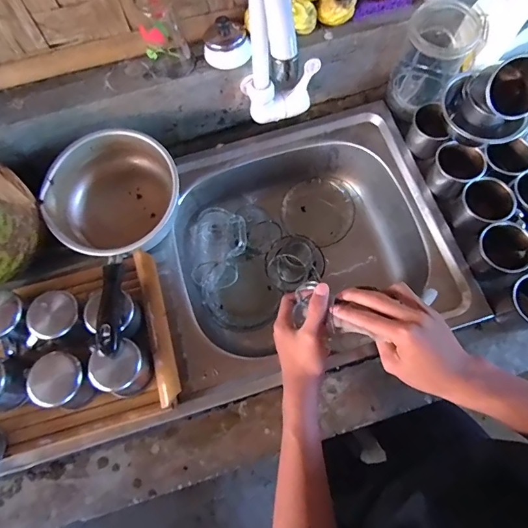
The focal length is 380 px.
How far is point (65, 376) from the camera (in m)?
0.463
